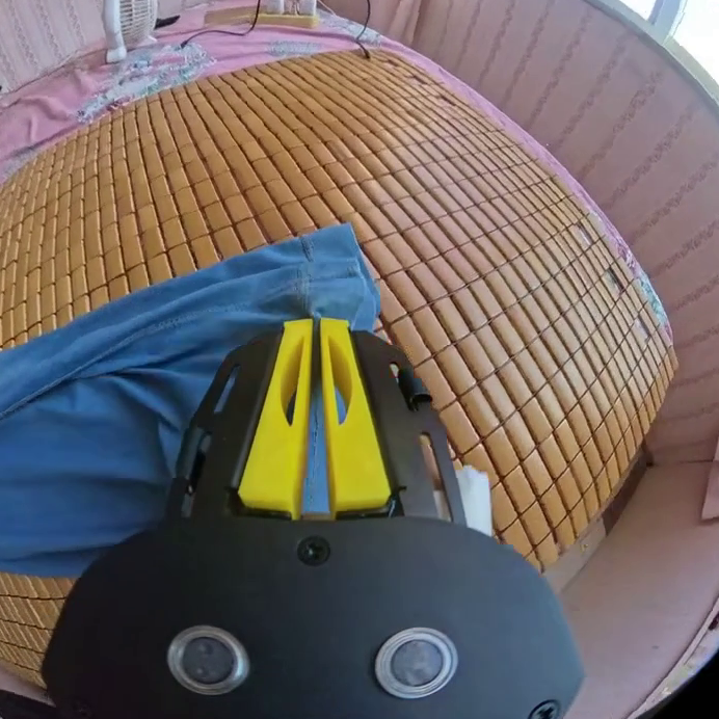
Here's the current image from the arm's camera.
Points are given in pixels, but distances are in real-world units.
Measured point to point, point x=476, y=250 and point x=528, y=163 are 25.9 cm apart.
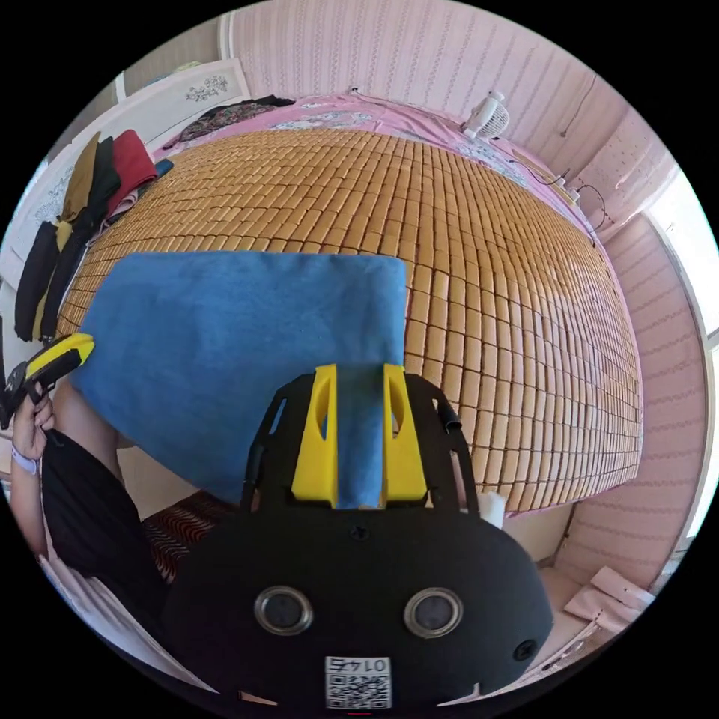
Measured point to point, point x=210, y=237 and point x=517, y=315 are 47.3 cm apart.
